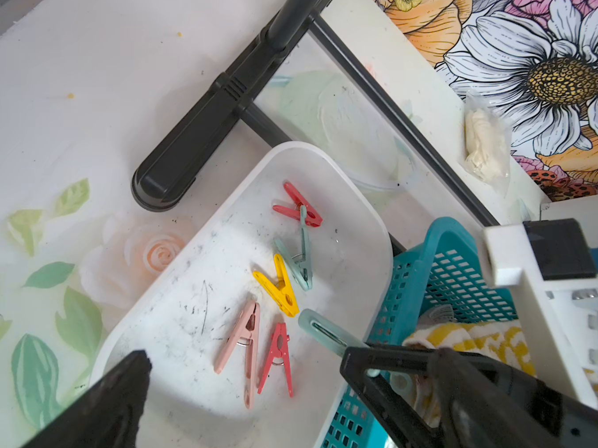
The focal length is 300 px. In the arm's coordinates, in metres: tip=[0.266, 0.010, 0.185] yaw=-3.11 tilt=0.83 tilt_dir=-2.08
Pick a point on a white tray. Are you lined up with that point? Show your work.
White tray: pixel (165, 323)
Where the gripper would land, going straight down: (189, 309)
Error right in the picture: about -0.018 m
Error up in the picture: about -0.009 m
Picture right, in the arm's axes = (cos(yaw), sin(yaw)) = (cos(-3.11), sin(-3.11)) = (-1.000, -0.032)
Picture up, in the arm's axes = (-sin(yaw), cos(yaw)) = (0.032, -1.000)
Move = error right * picture right + error up * picture up = -0.018 * (-1.000, -0.032) + (-0.009) * (0.032, -1.000) = (0.018, 0.010) m
New position = tip + move = (0.266, 0.010) + (0.018, 0.010) = (0.284, 0.020) m
Length of the move = sqrt(0.018^2 + 0.010^2) = 0.021 m
Lined up (within 0.02 m)? 0.021 >= 0.02, so no
